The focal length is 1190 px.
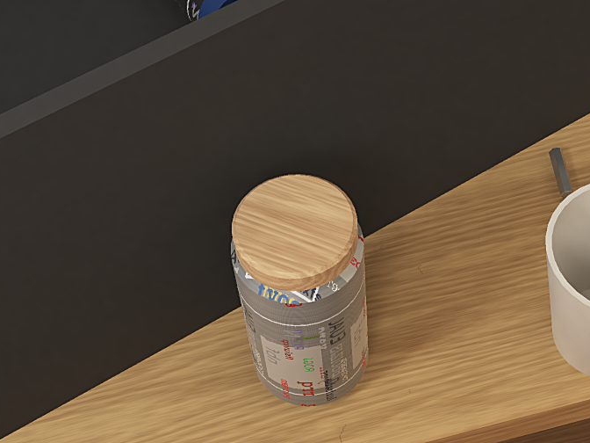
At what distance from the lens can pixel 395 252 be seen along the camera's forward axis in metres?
0.707

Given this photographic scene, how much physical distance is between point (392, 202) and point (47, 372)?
0.220 metres

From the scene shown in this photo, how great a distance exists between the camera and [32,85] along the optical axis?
798 millimetres

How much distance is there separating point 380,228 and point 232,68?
20.8 cm

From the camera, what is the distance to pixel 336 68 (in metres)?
0.580

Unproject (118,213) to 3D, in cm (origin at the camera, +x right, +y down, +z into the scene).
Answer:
(-8.4, -0.4, 56.9)

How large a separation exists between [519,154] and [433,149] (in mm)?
83

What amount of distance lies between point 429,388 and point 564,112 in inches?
7.88

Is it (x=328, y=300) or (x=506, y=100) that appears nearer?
(x=328, y=300)

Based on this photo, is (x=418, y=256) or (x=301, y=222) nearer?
(x=301, y=222)

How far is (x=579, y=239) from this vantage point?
0.642 metres

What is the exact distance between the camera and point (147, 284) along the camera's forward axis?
62.6 centimetres

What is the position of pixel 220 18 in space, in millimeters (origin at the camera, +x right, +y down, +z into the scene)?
(-32, -89, 521)

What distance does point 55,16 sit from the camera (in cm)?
83.2

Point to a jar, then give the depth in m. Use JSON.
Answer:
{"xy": [302, 287], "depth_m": 0.551}

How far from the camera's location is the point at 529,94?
698 mm

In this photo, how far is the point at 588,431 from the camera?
1.570 meters
